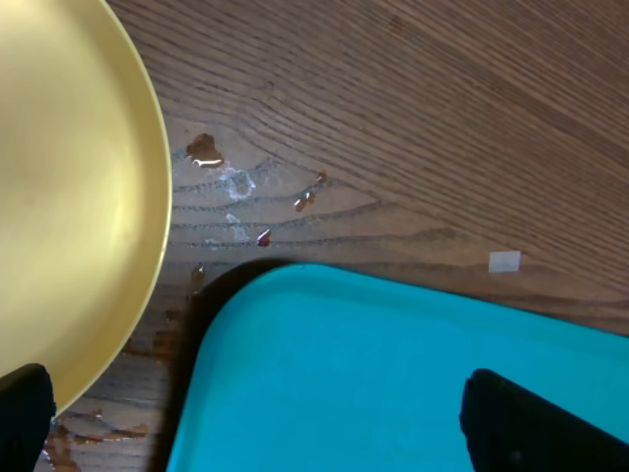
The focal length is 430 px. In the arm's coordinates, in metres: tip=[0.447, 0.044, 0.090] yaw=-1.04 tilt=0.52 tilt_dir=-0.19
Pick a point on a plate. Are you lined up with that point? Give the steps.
Plate: pixel (3, 165)
Going straight down, the gripper lands at: (175, 297)
Offset right in the picture: about -0.064 m
Offset up in the picture: about 0.054 m
Picture right, in the arm's axes = (cos(yaw), sin(yaw)) = (cos(-1.04), sin(-1.04)) = (0.506, -0.862)
Picture up, in the arm's axes = (-sin(yaw), cos(yaw)) = (0.862, 0.506)
Move = offset right * picture right + offset up * picture up = -0.064 * (0.506, -0.862) + 0.054 * (0.862, 0.506) = (0.014, 0.082) m
New position = tip + move = (0.447, 0.044) + (0.014, 0.082) = (0.461, 0.126) m
Distance to move = sqrt(0.014^2 + 0.082^2) = 0.083 m
Lined up (within 0.02 m)? 0.083 >= 0.02, so no
